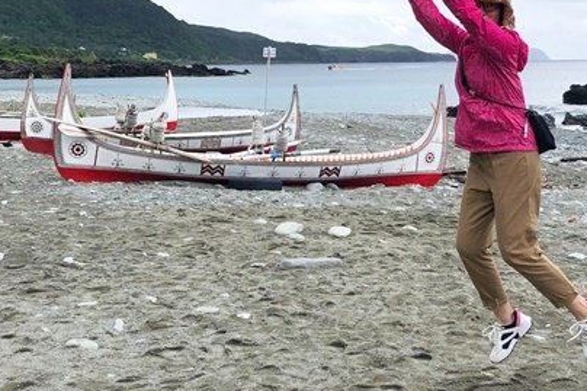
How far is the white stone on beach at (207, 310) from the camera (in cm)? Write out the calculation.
Endpoints: (193, 310), (220, 310)
Physical size ≈ 22.9 cm
Size in pixels = 220 − 193 = 27 px
Focal length ≈ 750 px
Distance from the camera = focal length × physical size ÷ size in pixels = 750 × 22.9 ÷ 27 = 636.1 cm
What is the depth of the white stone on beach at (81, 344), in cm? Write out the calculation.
Endpoints: (65, 343), (98, 345)
Physical size ≈ 24.4 cm
Size in pixels = √((98 − 65)² + (345 − 343)²) = 33 px
Distance from the camera = focal length × physical size ÷ size in pixels = 750 × 24.4 ÷ 33 = 554.5 cm
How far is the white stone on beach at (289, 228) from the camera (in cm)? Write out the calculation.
Endpoints: (275, 228), (303, 228)
Physical size ≈ 36.1 cm
Size in pixels = 303 − 275 = 28 px
Distance from the camera = focal length × physical size ÷ size in pixels = 750 × 36.1 ÷ 28 = 967.0 cm
